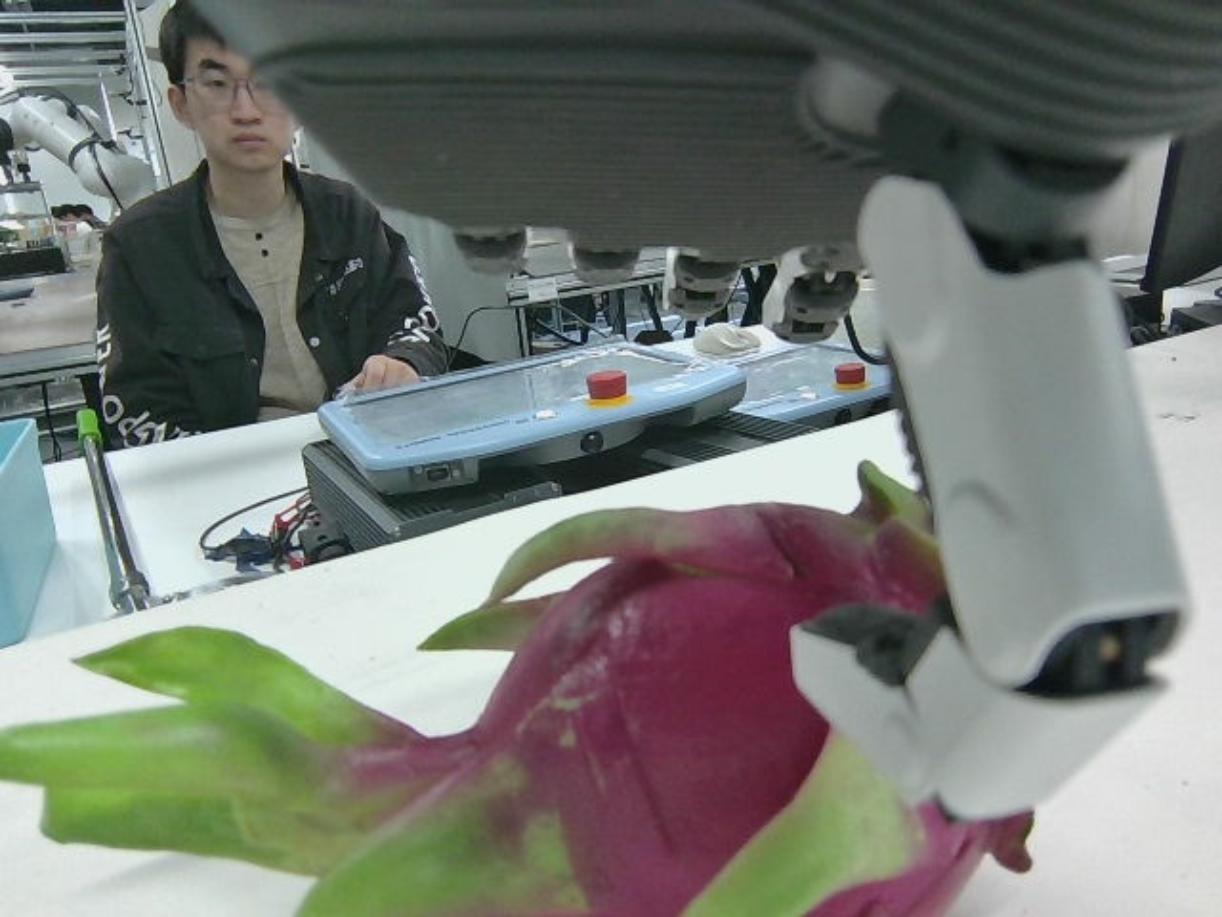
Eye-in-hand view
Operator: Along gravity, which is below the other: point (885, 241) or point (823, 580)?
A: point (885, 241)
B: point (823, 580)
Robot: B
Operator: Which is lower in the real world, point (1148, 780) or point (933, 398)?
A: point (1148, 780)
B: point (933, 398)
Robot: A
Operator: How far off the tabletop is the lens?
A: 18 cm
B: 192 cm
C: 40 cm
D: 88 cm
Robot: A
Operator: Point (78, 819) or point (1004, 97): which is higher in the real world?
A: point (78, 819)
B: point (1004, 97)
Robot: B
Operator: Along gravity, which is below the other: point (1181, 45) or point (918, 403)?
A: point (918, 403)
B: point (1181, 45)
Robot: A
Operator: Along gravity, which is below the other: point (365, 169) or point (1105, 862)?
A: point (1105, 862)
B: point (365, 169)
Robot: A
